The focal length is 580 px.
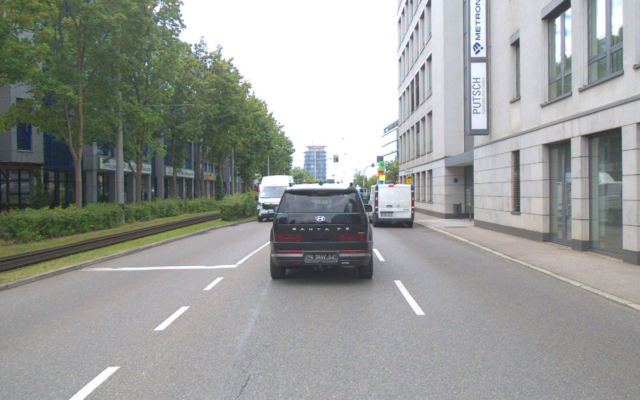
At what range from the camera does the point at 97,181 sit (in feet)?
147

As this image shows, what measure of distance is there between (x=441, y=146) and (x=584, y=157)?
18.9 meters

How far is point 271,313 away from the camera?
7635 mm

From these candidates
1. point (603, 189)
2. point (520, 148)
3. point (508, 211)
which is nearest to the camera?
point (603, 189)

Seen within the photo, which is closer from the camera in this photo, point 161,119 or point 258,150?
point 161,119

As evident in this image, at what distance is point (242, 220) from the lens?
36083 millimetres

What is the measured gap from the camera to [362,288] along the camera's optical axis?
960cm

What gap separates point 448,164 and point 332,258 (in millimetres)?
23038

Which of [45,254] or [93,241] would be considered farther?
[93,241]

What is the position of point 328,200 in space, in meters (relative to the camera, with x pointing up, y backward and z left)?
(-0.01, -9.58, -0.14)

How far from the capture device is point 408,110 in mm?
49322

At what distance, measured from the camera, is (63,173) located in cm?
3625

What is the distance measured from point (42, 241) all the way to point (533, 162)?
16.9 metres

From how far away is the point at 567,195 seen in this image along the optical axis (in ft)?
52.4

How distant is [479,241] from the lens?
1804cm

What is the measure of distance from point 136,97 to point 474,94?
19.3 metres

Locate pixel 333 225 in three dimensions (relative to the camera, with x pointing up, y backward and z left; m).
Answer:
(-0.40, -9.61, -0.22)

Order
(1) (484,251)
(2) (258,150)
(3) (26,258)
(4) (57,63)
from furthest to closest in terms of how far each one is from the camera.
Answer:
(2) (258,150), (4) (57,63), (3) (26,258), (1) (484,251)

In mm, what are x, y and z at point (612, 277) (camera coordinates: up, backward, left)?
(-1318, -10254, -5193)

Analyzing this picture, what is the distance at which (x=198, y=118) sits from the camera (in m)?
43.6

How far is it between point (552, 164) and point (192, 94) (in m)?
31.0

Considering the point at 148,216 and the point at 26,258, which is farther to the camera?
the point at 148,216

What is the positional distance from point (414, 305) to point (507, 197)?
13.8m
